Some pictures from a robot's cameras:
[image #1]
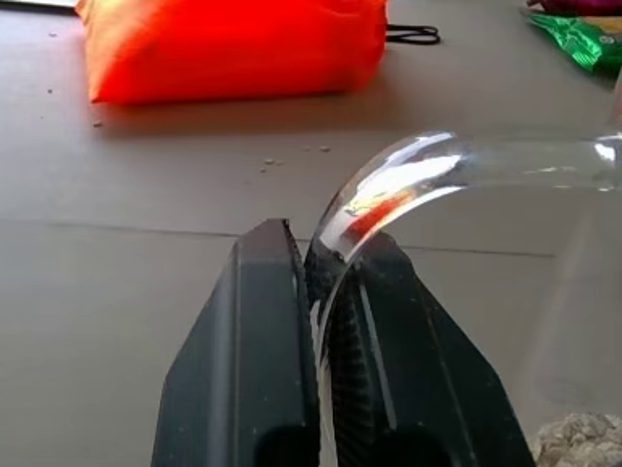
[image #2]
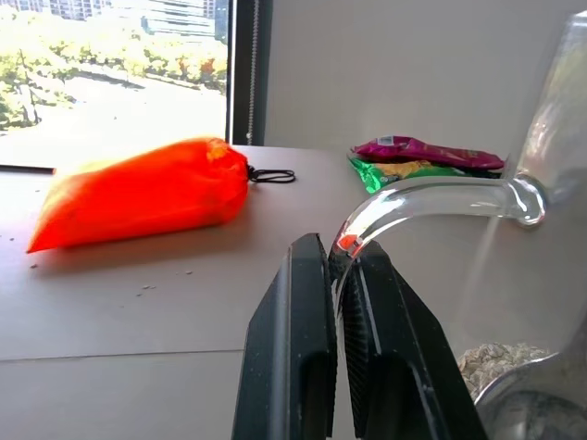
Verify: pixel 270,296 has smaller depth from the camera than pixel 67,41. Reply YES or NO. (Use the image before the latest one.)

YES

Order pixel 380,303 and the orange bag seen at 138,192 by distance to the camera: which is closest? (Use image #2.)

pixel 380,303

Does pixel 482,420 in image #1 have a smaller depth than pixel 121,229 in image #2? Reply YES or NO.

YES

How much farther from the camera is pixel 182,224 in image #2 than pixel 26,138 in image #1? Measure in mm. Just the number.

37

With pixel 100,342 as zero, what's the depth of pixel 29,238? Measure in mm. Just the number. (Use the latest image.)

72

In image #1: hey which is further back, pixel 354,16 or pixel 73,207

pixel 354,16

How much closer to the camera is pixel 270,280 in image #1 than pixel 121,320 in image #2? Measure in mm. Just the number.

125

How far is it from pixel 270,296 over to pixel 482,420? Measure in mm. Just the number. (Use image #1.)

25

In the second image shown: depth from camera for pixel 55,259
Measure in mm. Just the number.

237

